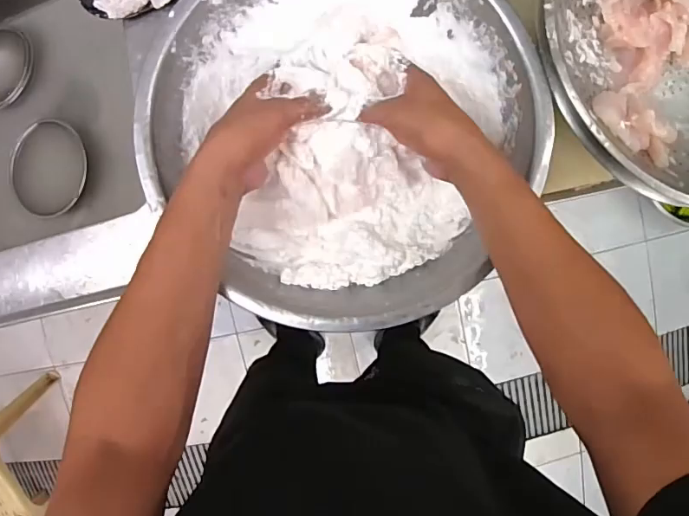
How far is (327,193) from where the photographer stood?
1.556ft

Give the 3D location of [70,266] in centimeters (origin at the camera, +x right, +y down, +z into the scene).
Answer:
(-31.6, 1.0, 56.0)

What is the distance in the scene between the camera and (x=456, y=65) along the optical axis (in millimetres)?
518

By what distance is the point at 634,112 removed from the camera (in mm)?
473

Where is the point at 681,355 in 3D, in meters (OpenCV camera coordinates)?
(1.129, 0.334, 1.521)

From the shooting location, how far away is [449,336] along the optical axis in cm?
146.2

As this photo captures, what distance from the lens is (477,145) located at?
40.2cm

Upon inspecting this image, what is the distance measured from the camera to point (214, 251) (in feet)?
1.355

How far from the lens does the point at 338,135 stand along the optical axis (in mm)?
479

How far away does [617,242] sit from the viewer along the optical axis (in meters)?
1.433

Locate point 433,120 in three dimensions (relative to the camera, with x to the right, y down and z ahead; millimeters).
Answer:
(71, -110, 417)

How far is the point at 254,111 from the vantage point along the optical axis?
0.417 metres

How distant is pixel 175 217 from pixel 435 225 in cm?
25.6
